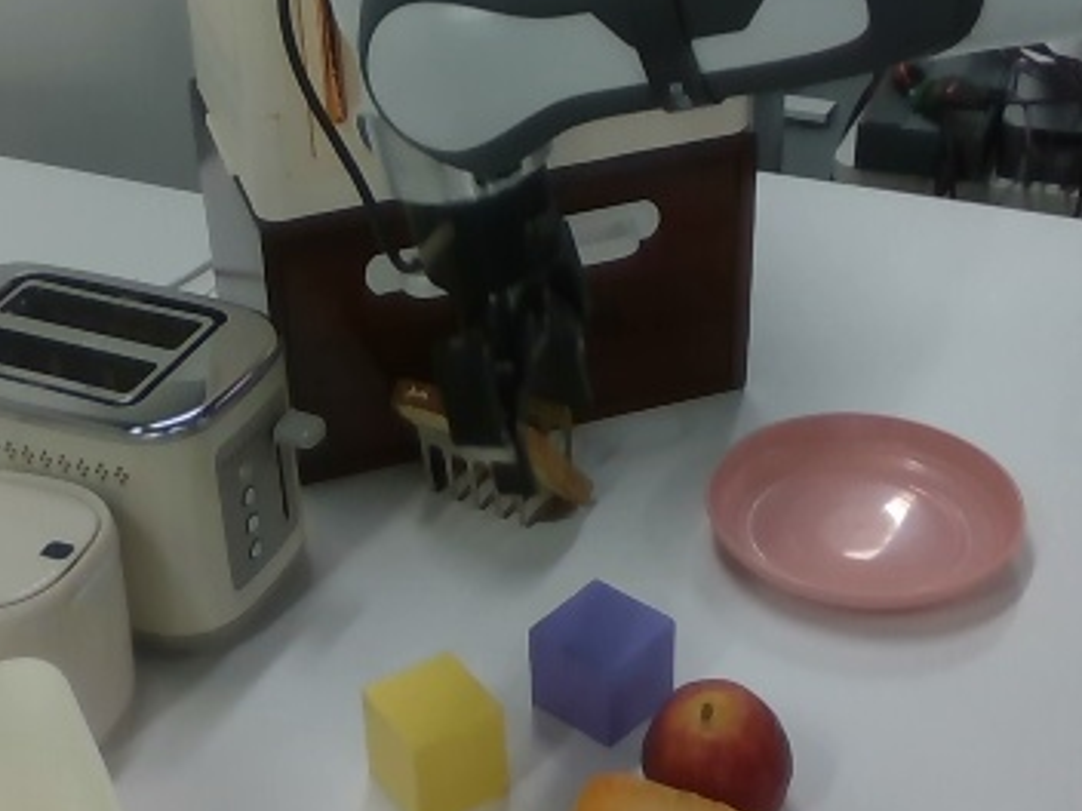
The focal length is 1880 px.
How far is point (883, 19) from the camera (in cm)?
67.6
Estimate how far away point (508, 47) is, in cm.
74.6
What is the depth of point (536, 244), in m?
0.941
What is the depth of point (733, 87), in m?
0.718
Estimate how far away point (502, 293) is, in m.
0.955
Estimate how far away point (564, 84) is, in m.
0.746
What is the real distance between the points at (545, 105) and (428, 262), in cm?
21.4
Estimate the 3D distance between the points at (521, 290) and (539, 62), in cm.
24.6
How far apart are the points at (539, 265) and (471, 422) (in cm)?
8.7
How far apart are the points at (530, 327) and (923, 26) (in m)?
0.327
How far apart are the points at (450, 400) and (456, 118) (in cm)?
21.5
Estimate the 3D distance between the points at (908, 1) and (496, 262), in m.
0.305
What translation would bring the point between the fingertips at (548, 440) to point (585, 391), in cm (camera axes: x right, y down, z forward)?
2.4, -2.6, 2.7
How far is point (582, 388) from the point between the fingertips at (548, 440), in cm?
4.5
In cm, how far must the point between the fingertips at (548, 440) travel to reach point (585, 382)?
4.6
